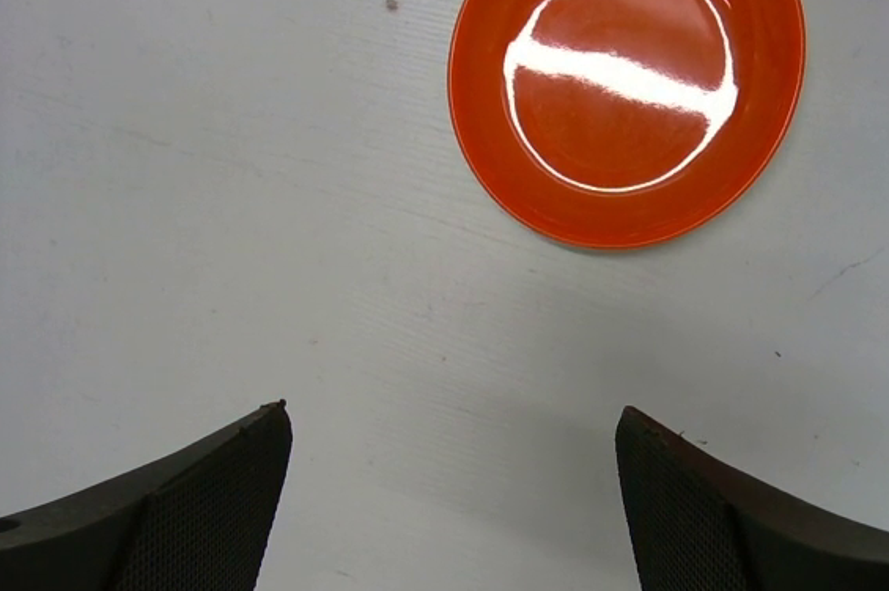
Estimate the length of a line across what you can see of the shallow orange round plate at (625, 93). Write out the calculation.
Physical size ≈ 15.0 cm
Opposite edges: (450, 106), (795, 106)
Size in pixels = 795 − 450 = 345 px
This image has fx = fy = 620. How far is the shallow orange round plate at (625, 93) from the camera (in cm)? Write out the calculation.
Depth = focal length × physical size / size in pixels = 620 × 15.0 / 345 = 27.0 cm
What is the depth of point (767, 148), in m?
0.264
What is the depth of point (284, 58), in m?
0.321
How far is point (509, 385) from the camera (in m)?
0.333
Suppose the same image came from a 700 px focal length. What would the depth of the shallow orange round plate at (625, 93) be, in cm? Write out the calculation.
Depth = focal length × physical size / size in pixels = 700 × 15.0 / 345 = 30.4 cm
